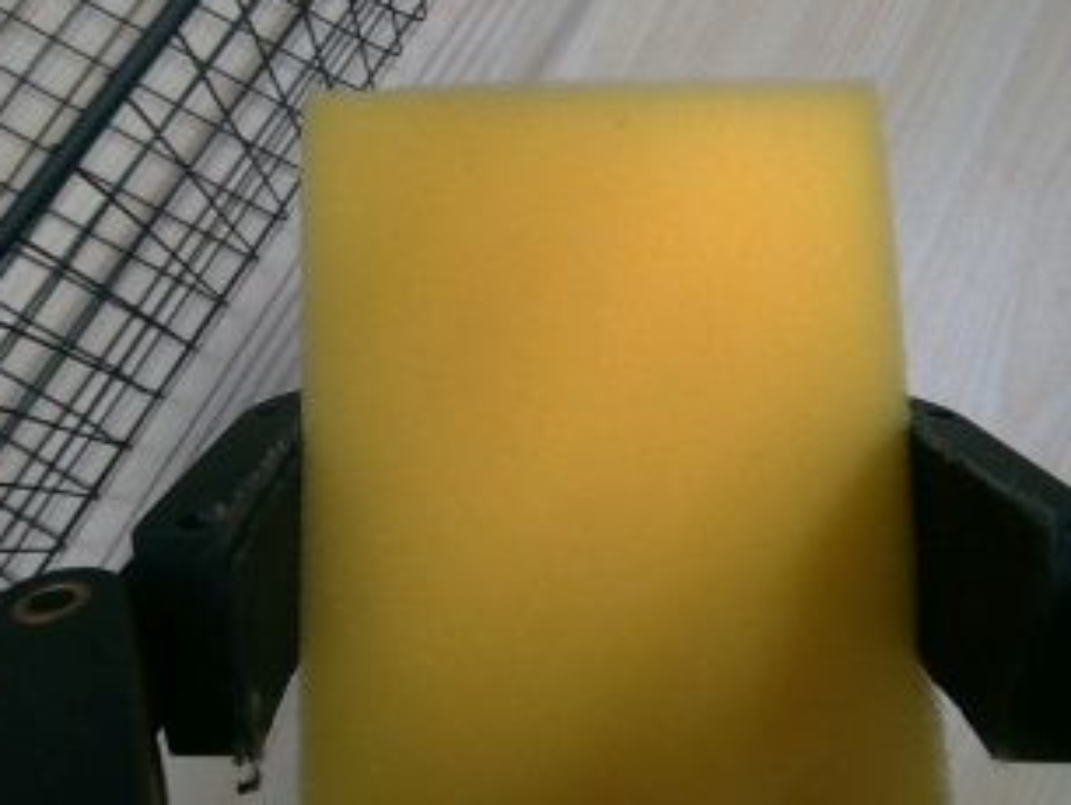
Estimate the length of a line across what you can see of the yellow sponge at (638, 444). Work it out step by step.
Actual size ≈ 6.3 cm
Edges: (306, 444), (901, 444)
Size in the image = 901 − 306 = 595 px
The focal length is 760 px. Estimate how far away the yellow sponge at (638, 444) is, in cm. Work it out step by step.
Distance = focal length × actual size / size in the image = 760 × 6.3 / 595 = 8.0 cm
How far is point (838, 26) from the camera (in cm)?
21.0
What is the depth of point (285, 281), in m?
0.19
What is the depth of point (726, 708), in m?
0.08
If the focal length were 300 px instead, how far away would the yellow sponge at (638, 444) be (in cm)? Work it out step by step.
Distance = focal length × actual size / size in the image = 300 × 6.3 / 595 = 3.2 cm
